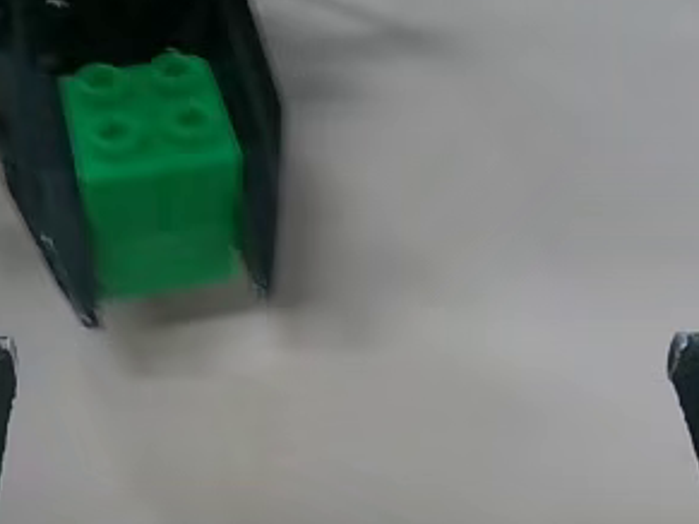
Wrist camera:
From this vantage point, how far off is the point at (399, 87)?
A. 188.6 cm
B. 51.5 cm
C. 26.9 cm
D. 98.6 cm
C.
What's the extra depth of the point at (373, 265) beyond the point at (248, 162)?
A. 1.8 cm
B. 3.4 cm
B.
Range to the point at (387, 92)?
A. 13.9 cm
B. 26.8 cm
B.
Is the separation between the point at (335, 517) and the camera under 32 cm?
A. No
B. Yes
B.
What's the range from the camera to the point at (123, 426)?
A. 30.4 cm
B. 19.8 cm
B.
